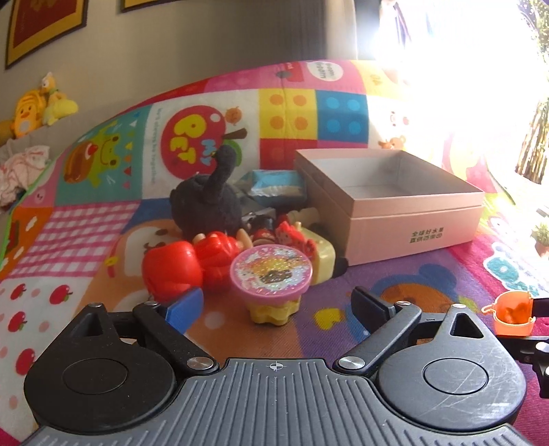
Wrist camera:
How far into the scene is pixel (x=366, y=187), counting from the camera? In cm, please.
Close to 41cm.
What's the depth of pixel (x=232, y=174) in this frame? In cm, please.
That's 41cm.
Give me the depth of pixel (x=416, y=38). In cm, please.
That's 170cm.
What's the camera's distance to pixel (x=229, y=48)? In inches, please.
Roughly 40in.
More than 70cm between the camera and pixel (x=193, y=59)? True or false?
true
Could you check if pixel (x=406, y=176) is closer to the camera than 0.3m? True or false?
false
